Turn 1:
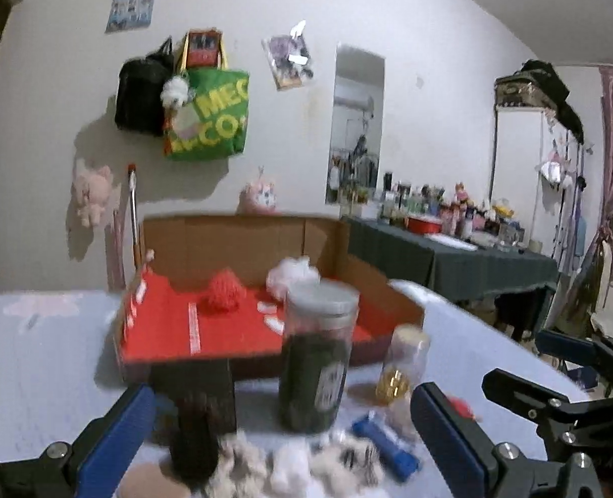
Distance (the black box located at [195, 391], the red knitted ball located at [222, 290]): 24.7 cm.
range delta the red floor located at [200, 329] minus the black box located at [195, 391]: 19.8 cm.
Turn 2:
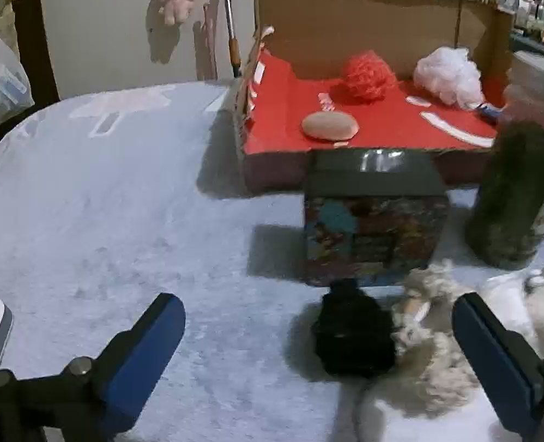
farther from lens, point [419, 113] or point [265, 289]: Point [419, 113].
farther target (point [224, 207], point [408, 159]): Point [224, 207].
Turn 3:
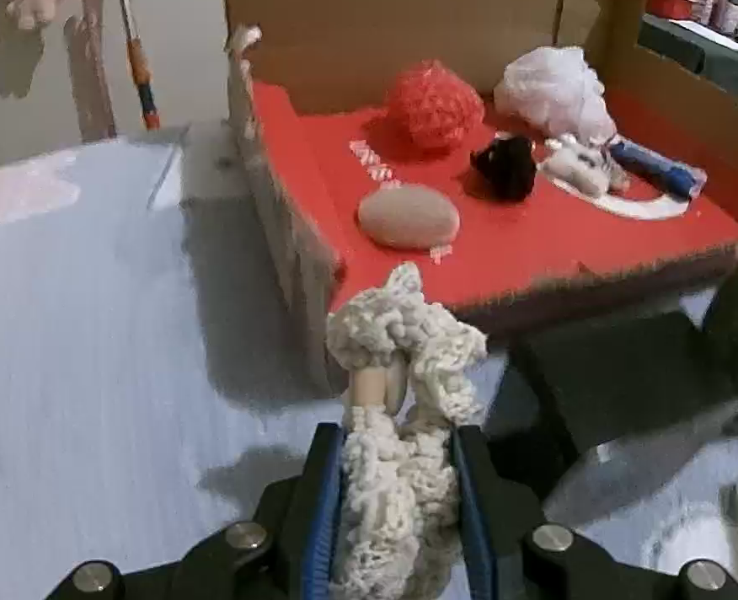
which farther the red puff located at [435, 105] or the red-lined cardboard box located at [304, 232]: The red puff.
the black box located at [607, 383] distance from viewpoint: 12.4 cm.
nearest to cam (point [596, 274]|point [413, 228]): Point [596, 274].
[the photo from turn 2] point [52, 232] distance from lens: 22.6 cm.
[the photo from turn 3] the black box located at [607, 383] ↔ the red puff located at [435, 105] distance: 23.5 cm.
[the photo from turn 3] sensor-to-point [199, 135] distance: 35.9 cm.
